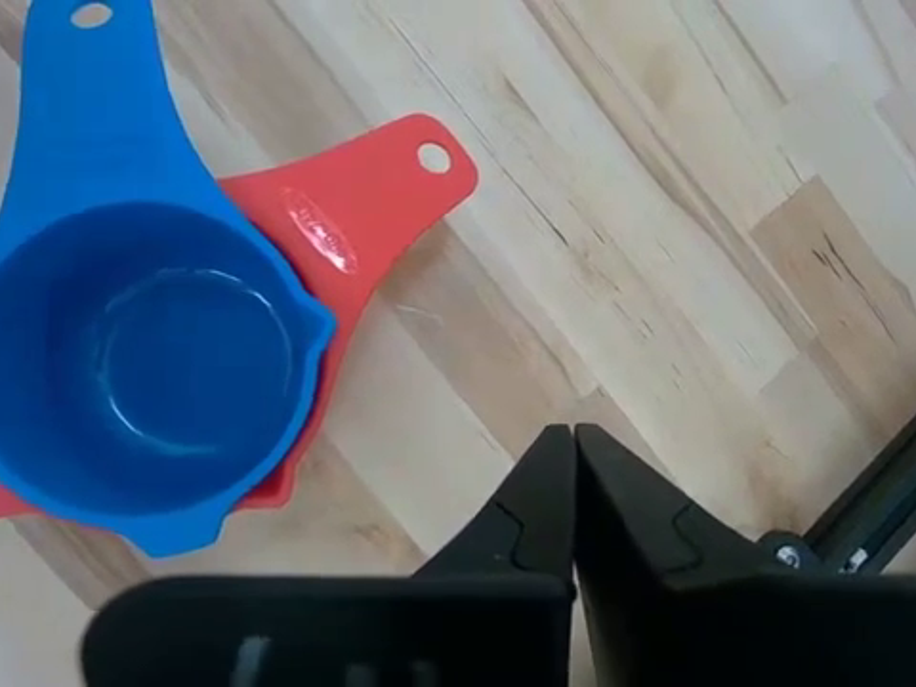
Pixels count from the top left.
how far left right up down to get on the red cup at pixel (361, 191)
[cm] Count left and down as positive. 5.1, -3.6
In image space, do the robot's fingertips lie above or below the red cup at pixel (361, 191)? below
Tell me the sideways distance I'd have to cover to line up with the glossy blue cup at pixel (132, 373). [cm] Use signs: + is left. 12.5
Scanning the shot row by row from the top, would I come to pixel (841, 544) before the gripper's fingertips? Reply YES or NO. NO
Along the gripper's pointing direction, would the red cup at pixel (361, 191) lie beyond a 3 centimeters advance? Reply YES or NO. YES
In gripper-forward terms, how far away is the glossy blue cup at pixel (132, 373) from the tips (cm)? 7.5
